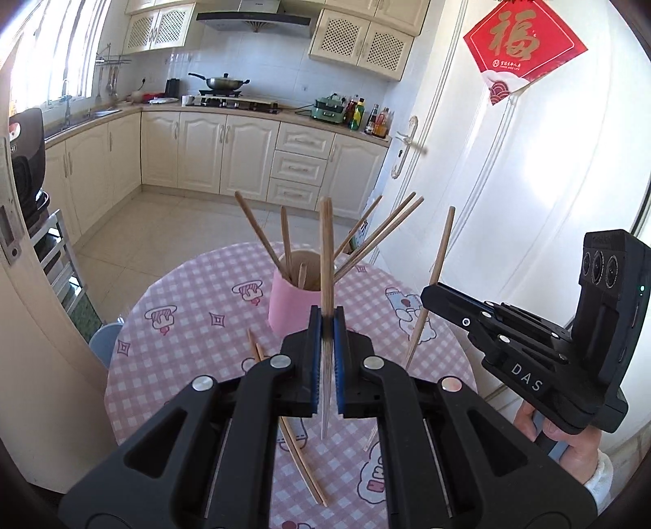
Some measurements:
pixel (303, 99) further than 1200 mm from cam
yep
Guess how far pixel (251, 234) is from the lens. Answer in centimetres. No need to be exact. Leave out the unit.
167
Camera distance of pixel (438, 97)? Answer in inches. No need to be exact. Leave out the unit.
25
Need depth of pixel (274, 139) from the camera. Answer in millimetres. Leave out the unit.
1655
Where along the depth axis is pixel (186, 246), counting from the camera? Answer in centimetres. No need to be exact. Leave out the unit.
141
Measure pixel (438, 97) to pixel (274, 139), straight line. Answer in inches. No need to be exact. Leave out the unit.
51
